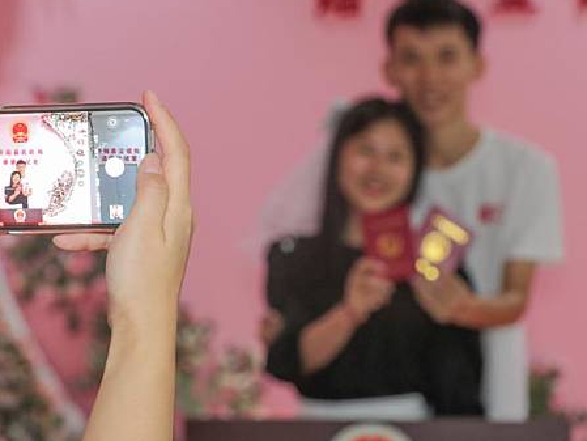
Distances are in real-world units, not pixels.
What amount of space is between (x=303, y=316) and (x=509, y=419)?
537 mm

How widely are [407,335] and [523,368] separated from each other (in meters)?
0.28

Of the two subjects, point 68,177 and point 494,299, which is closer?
point 68,177

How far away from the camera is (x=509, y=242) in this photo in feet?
8.82

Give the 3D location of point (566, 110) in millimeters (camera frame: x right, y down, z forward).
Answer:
(641, -258, 2671)

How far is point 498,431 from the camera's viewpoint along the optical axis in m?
2.56

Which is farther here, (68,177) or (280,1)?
(280,1)

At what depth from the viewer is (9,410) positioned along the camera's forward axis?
9.09 feet

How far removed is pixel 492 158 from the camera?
269 centimetres

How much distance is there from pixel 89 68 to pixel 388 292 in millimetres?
921

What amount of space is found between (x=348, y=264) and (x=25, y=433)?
0.90 m

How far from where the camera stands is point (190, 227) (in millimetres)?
932

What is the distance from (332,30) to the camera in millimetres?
2745

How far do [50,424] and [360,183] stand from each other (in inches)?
37.8

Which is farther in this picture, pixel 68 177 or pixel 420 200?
pixel 420 200

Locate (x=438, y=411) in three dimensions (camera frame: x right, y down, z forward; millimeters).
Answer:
(344, 453, 2696)

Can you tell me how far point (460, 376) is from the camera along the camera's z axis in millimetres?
2683

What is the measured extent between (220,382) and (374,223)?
0.54m

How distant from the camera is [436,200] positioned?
2698 millimetres

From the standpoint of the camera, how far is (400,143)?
8.85ft

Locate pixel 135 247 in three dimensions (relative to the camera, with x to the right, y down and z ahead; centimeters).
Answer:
(-12, 2, 87)
